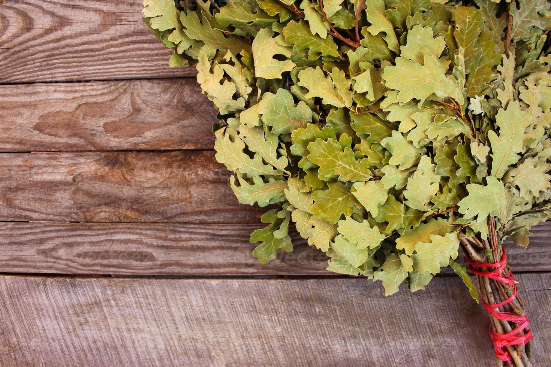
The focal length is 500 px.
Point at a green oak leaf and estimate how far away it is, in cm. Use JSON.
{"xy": [508, 137], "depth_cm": 60.9}
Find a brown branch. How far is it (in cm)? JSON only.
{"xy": [443, 212], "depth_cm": 62.8}
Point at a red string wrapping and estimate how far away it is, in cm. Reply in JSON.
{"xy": [500, 315], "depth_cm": 69.9}
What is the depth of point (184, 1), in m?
0.672
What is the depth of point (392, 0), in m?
0.615
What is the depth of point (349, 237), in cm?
63.9
